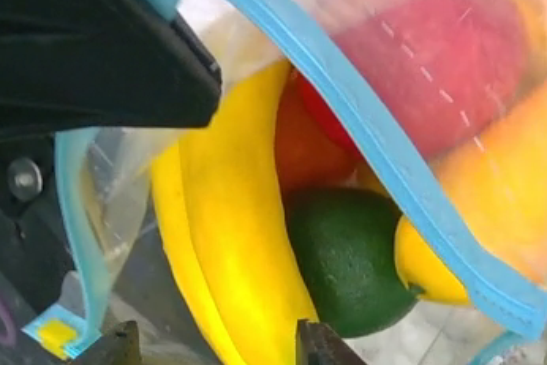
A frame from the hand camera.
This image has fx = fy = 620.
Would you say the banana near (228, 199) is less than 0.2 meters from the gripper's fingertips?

Yep.

